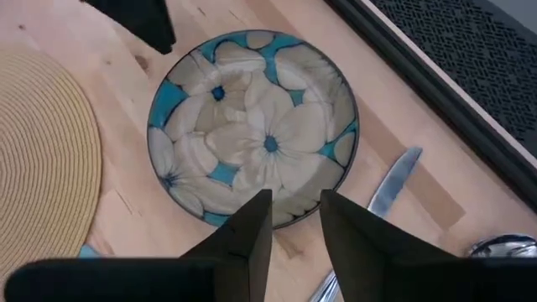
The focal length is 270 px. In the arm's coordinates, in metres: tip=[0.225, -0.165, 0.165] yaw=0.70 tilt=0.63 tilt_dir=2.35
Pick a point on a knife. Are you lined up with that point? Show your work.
Knife: pixel (393, 182)
Going straight down, the gripper lands at: (290, 216)
Offset right in the image ≈ 0.105 m
Offset up in the image ≈ 0.035 m
Image right, in the arm's axes = (cos(yaw), sin(yaw)) = (cos(0.70), sin(0.70)) = (0.765, 0.644)
Image up, in the arm's axes = (-sin(yaw), cos(yaw)) = (-0.644, 0.765)
Move = offset right · image right + offset up · image up = 0.105 · (0.765, 0.644) + 0.035 · (-0.644, 0.765) = (0.058, 0.094) m
Goal = tip + move = (0.225, -0.165) + (0.058, 0.094) = (0.283, -0.071) m
Length of the move = √(0.058² + 0.094²) = 0.110 m
Lined up (within 0.02 m)? 0.110 ≥ 0.02, so no
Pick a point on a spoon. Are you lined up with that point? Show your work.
Spoon: pixel (503, 246)
Going straight down, the gripper lands at: (290, 216)
Offset right in the image ≈ 0.188 m
Offset up in the image ≈ -0.026 m
Image right, in the arm's axes = (cos(yaw), sin(yaw)) = (cos(0.70), sin(0.70)) = (0.765, 0.644)
Image up, in the arm's axes = (-sin(yaw), cos(yaw)) = (-0.644, 0.765)
Move = offset right · image right + offset up · image up = 0.188 · (0.765, 0.644) + (-0.026) · (-0.644, 0.765) = (0.161, 0.101) m
Goal = tip + move = (0.225, -0.165) + (0.161, 0.101) = (0.386, -0.064) m
Length of the move = √(0.161² + 0.101²) = 0.190 m
Lined up (within 0.02 m)? 0.190 ≥ 0.02, so no
